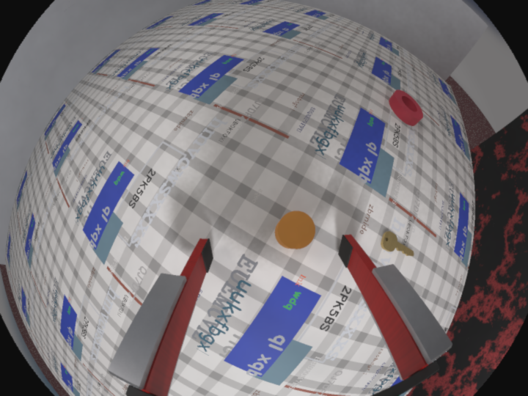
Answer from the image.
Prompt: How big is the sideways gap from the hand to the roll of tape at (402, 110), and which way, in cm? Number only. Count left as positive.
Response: -18.6

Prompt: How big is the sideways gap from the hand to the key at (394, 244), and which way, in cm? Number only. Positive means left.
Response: -11.9

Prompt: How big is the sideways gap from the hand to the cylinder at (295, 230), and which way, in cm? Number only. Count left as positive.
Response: -1.1

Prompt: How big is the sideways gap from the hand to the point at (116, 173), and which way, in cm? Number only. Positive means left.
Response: +18.4

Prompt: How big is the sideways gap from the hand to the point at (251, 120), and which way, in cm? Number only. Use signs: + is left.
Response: +2.3

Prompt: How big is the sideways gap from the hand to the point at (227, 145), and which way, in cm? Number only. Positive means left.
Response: +4.6

